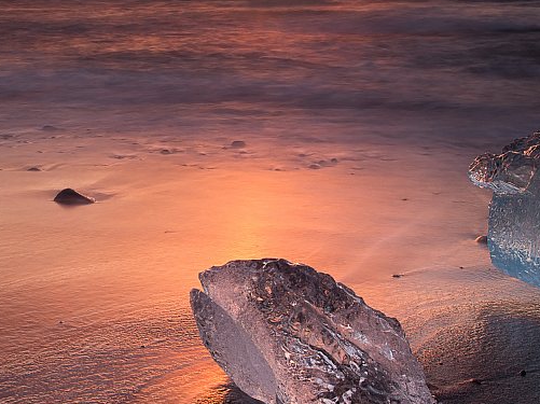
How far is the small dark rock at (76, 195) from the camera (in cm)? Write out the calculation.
Opposite edges: (53, 197), (94, 201)
Actual span ≈ 22.2 cm
Span in the image = √((94 - 53)² + (201 - 197)²) = 41 px
Focal length ≈ 740 px
Depth = focal length × actual span / span in the image = 740 × 22.2 / 41 = 400.7 cm
